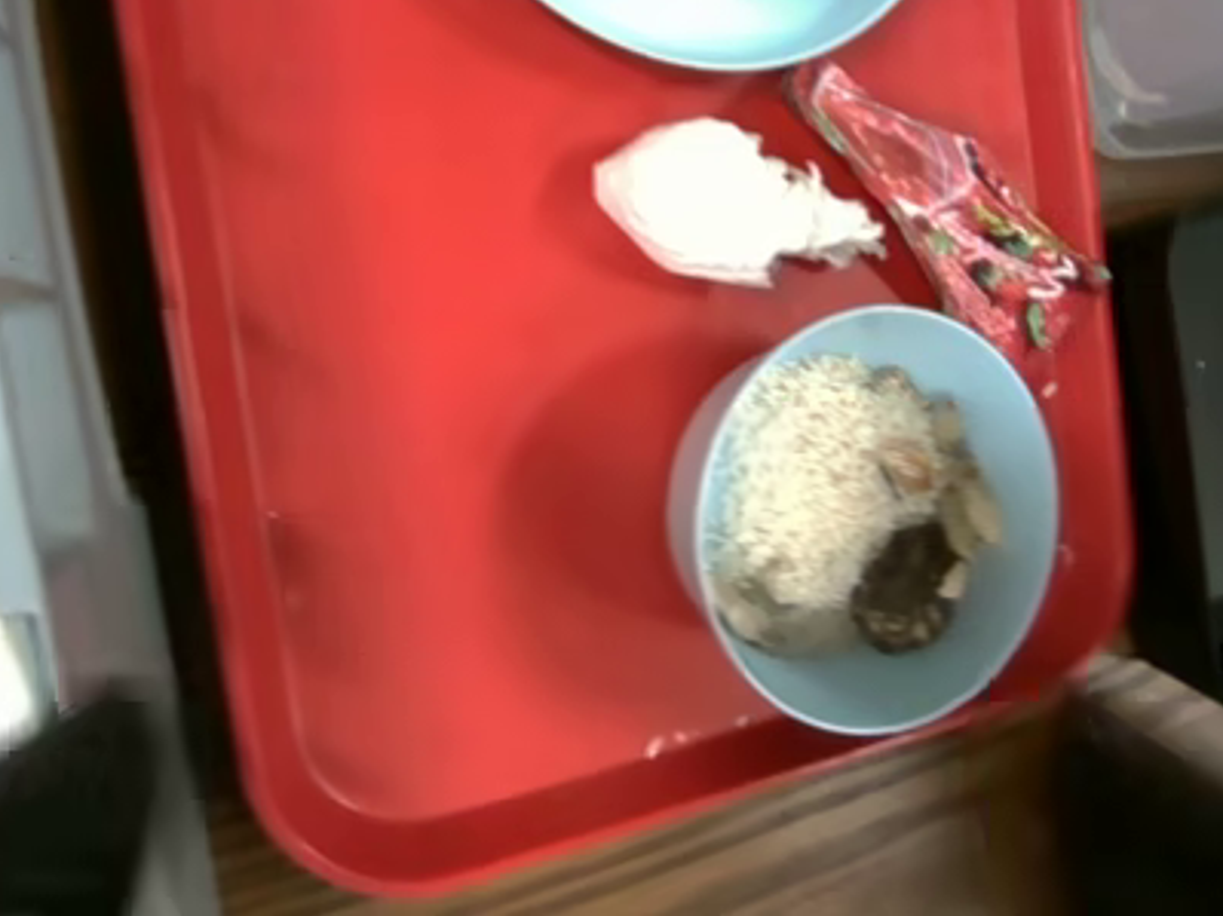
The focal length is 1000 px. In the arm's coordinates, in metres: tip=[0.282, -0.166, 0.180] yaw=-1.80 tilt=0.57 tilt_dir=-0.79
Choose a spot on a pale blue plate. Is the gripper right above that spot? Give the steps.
Pale blue plate: pixel (752, 4)
Going straight down, the gripper lands at: (378, 504)
Offset right in the image ≈ 0.109 m
Offset up in the image ≈ 0.153 m
Image right, in the arm's axes = (cos(yaw), sin(yaw)) = (cos(-1.80), sin(-1.80)) = (-0.227, -0.974)
Image up, in the arm's axes = (-sin(yaw), cos(yaw)) = (0.974, -0.227)
Move = offset right · image right + offset up · image up = 0.109 · (-0.227, -0.974) + 0.153 · (0.974, -0.227) = (0.124, -0.141) m
Target = tip + move = (0.282, -0.166) + (0.124, -0.141) = (0.406, -0.307) m
Distance to move = √(0.124² + (-0.141)²) = 0.188 m
Lined up (within 0.02 m)? 0.188 ≥ 0.02, so no
